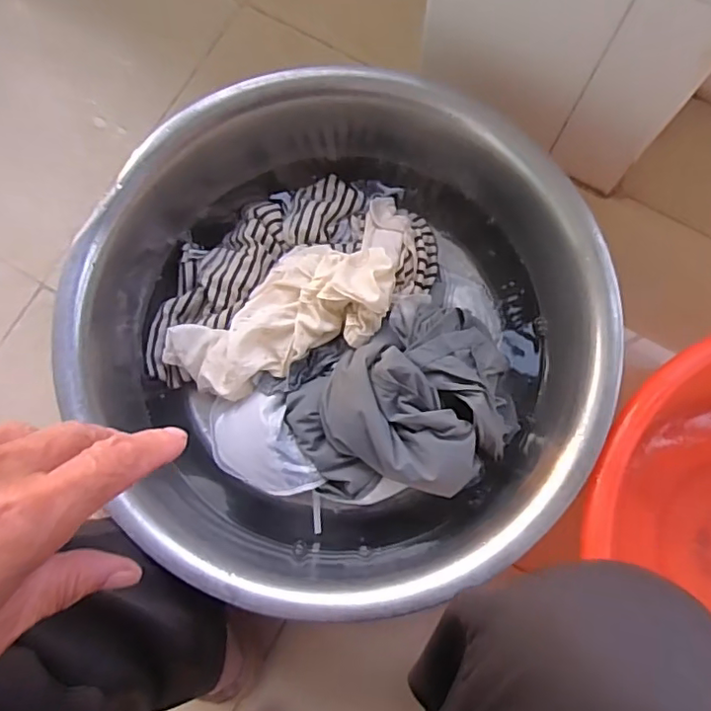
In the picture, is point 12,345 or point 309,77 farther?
point 12,345

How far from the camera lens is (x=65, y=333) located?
590mm

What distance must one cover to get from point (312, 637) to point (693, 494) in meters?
0.49

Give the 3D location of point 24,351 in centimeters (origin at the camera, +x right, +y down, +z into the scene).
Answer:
(-45.8, -0.6, 79.9)

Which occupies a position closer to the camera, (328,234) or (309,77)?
(309,77)

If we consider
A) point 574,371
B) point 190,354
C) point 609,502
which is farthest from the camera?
point 190,354

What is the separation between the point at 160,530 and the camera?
565mm

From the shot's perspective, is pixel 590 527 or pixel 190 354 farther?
pixel 190 354

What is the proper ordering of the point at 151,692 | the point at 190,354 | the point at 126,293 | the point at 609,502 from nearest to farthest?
the point at 151,692 → the point at 609,502 → the point at 190,354 → the point at 126,293

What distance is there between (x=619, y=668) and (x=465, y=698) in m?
0.08

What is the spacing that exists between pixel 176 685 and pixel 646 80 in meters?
0.73

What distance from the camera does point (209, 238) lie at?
0.75 m

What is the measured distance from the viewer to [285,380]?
651mm

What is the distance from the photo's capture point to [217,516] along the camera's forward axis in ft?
2.15

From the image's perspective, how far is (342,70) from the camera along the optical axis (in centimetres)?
64.8

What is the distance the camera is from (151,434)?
259mm

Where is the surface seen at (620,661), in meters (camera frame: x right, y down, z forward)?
(0.115, 0.133, 0.251)

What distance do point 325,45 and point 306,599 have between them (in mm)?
768

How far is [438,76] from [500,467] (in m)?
0.49

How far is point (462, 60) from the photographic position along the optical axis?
2.343 feet

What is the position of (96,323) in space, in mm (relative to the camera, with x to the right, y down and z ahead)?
(-284, -35, 633)

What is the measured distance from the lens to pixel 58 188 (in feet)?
2.72

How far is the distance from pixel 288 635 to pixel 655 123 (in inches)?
28.27
